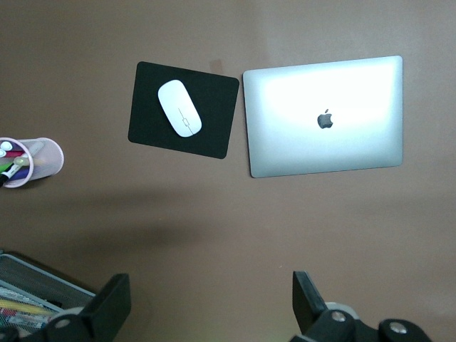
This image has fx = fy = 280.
Query: What's the minimum gripper opening that fits around the laptop? Reply in plain English.
Result: It measures about 20.9 centimeters.
Query: Could you tell me how long the laptop is in the real world? Reply in plain English.
Result: Best guess, 30.1 centimeters.
Query: Camera-to-laptop range? Reply in plain English.
Result: It's 53.7 centimeters away.
